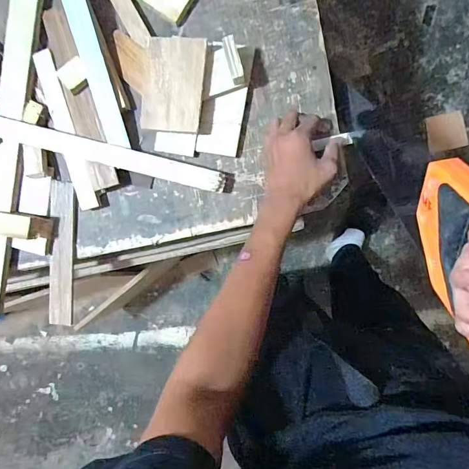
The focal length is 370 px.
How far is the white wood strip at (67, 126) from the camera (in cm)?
55.5
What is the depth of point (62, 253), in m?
0.580
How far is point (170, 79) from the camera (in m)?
0.504
